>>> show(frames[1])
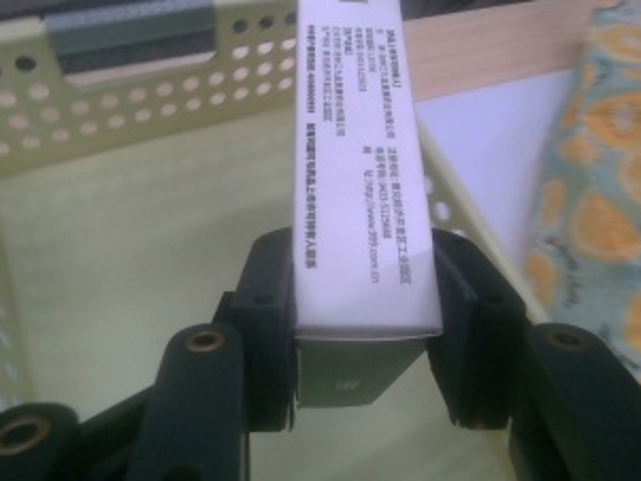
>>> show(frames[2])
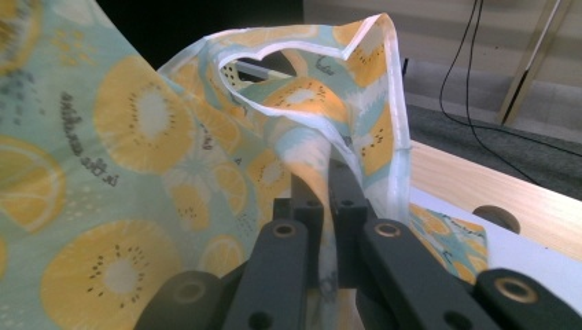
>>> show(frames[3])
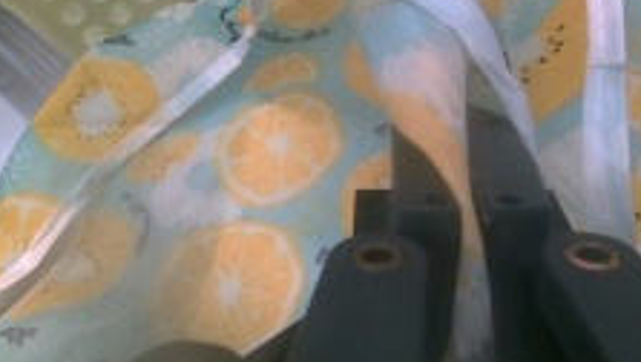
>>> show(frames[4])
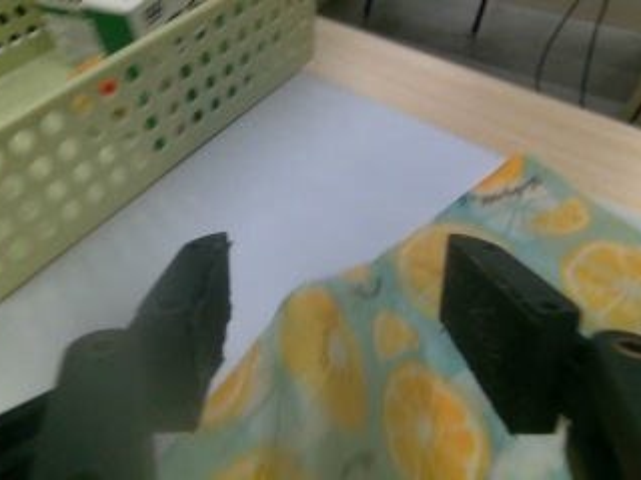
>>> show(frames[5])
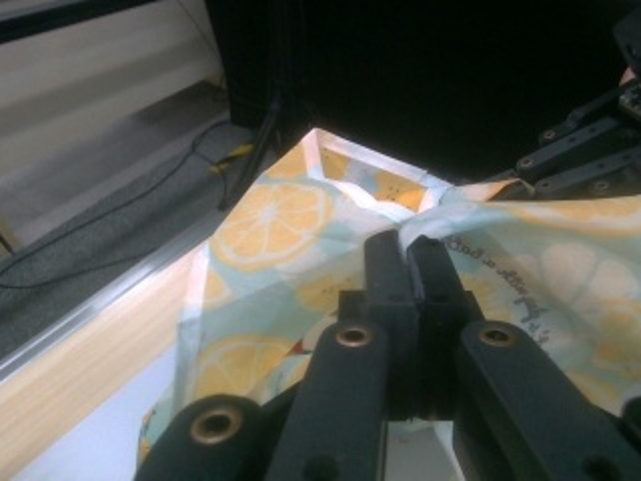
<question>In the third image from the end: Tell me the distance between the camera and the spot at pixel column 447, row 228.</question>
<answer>Close to 82 millimetres.</answer>
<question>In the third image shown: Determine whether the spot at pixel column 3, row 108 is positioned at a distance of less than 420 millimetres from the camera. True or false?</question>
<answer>true</answer>
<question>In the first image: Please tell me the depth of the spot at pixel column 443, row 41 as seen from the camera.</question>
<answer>The camera is 404 millimetres from the spot at pixel column 443, row 41.</answer>
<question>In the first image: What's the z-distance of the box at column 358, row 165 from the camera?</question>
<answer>91 millimetres from the camera.</answer>
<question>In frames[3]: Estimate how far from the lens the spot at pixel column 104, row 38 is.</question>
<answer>The spot at pixel column 104, row 38 sits about 278 millimetres away.</answer>
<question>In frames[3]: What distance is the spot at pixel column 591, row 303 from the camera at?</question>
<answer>Estimated at 63 millimetres.</answer>
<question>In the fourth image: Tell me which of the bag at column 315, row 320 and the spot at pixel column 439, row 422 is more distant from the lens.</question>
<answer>The bag at column 315, row 320, by depth.</answer>
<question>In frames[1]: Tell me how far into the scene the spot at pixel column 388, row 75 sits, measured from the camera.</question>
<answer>It's 105 millimetres away.</answer>
